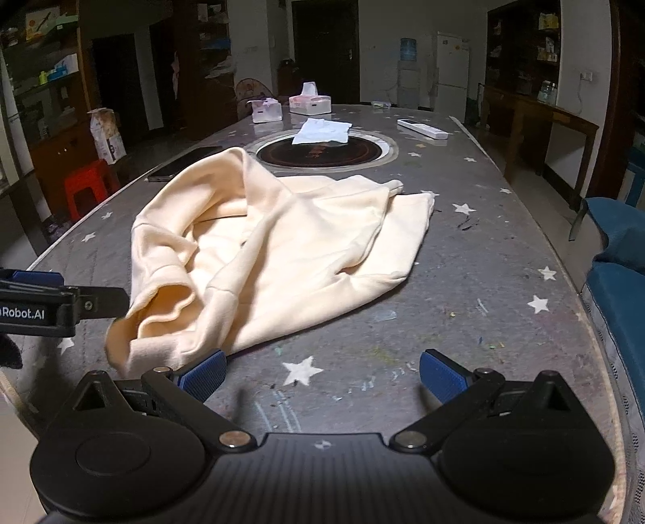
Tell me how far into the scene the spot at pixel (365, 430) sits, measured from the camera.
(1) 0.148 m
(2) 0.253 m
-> 1
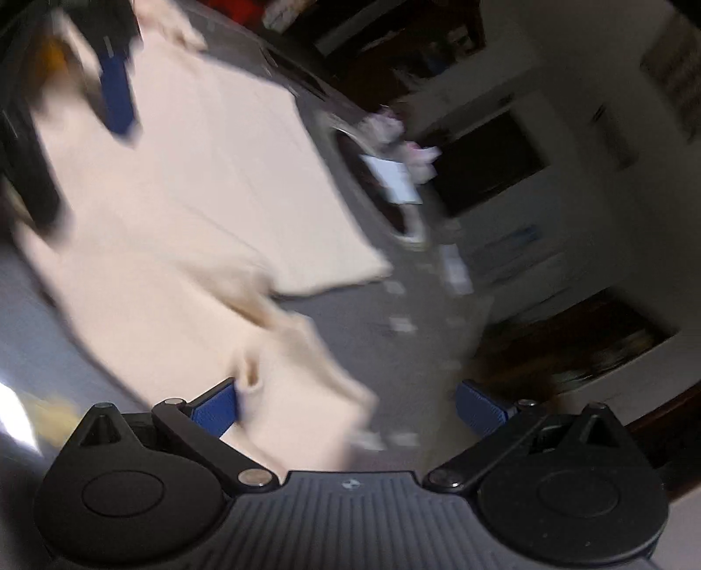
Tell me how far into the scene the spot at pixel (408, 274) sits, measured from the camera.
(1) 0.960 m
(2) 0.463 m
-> 2
